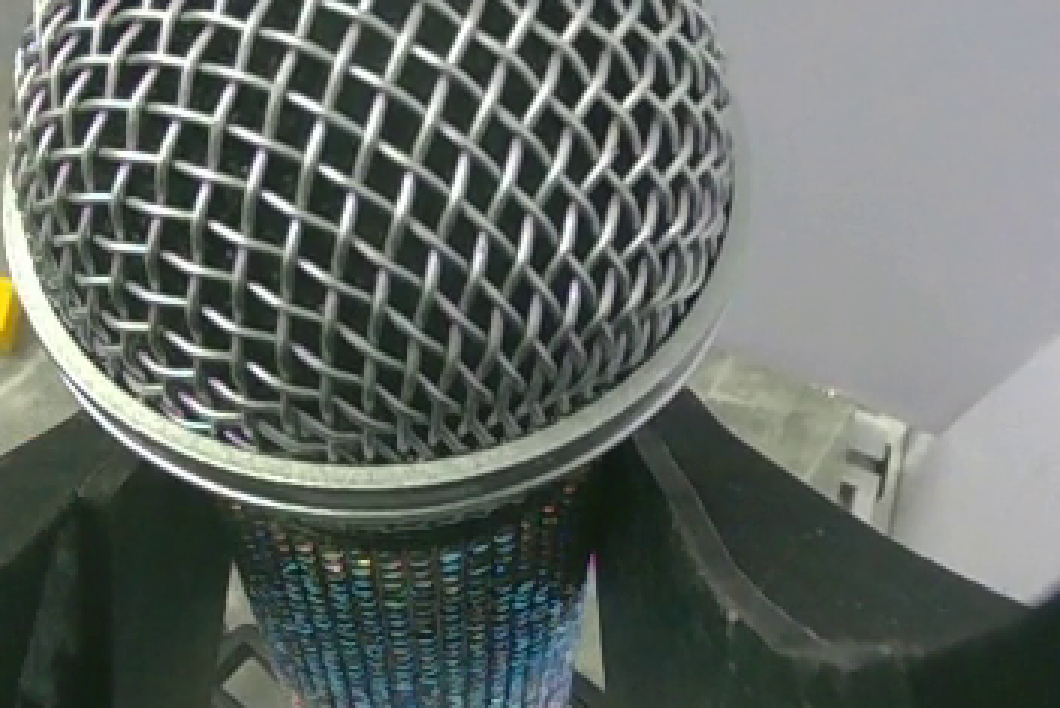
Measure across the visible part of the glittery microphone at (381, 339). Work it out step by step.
Physical size ~ 4.3 cm
Edge pixels: (6, 213), (640, 427)
Size in pixels = sqrt((640 - 6)**2 + (427 - 213)**2) = 669 px
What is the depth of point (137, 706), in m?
0.09
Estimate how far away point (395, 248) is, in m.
0.07
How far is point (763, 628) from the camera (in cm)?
6.4
